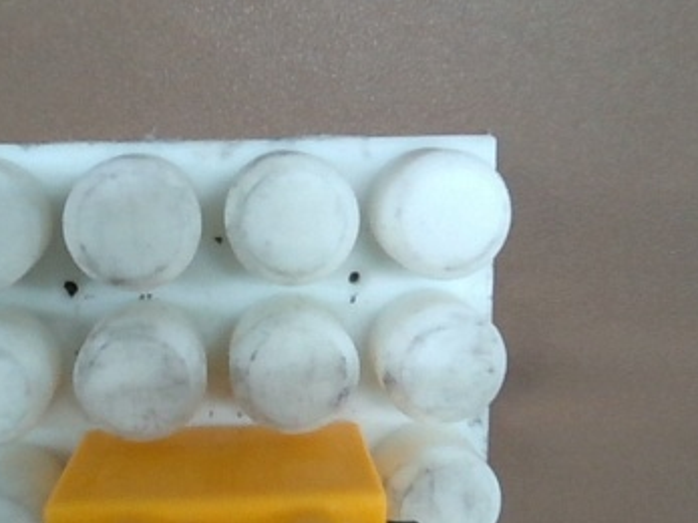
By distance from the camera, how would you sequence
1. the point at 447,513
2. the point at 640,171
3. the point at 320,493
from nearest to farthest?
the point at 320,493 < the point at 447,513 < the point at 640,171

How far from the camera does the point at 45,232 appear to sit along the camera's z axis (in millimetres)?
152

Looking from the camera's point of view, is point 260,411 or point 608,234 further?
point 608,234

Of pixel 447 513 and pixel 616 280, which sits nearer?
pixel 447 513

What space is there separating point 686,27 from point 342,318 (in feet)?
0.336

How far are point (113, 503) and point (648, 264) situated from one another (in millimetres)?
133

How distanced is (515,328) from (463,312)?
0.108ft

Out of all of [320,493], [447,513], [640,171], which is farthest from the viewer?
[640,171]

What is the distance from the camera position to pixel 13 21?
157 mm

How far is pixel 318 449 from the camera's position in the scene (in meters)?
0.160

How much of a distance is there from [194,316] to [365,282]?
0.126 feet

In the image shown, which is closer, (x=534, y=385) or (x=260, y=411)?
(x=260, y=411)

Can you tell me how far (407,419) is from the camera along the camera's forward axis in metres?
0.175

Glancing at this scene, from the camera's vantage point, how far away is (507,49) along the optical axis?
17.7 centimetres

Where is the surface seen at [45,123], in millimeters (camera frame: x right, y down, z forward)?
(-65, -30, 162)

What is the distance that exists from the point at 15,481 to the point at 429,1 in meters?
0.135

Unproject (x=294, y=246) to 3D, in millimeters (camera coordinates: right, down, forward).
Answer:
(-11, -3, 151)

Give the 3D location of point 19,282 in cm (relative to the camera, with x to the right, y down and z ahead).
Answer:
(-7.1, 0.5, 16.1)

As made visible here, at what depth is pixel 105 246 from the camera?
5.72 inches

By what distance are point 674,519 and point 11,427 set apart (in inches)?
6.45

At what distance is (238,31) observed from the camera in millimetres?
166

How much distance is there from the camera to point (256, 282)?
0.547ft

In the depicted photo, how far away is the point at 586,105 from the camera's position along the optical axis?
0.183 metres
